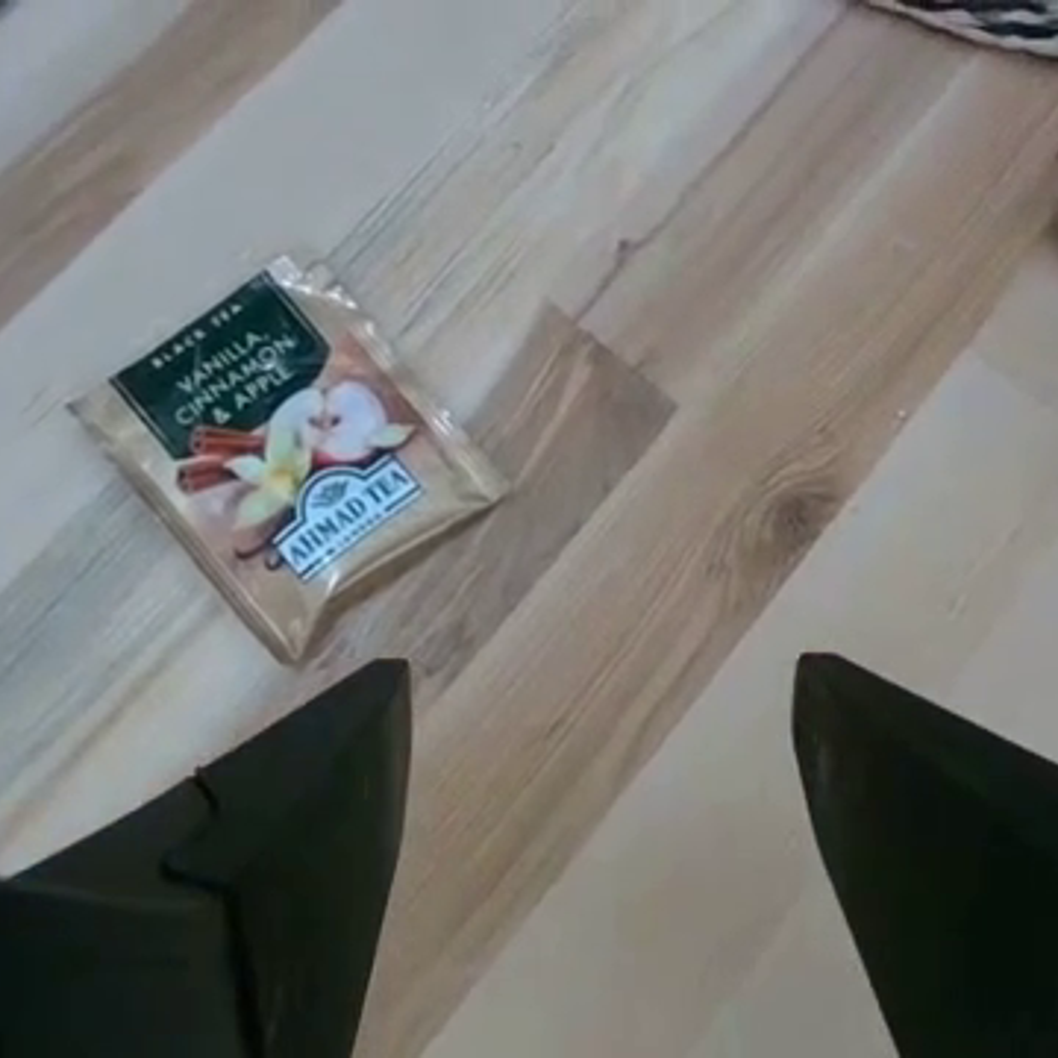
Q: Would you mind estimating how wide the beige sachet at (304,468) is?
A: About 6.2 centimeters
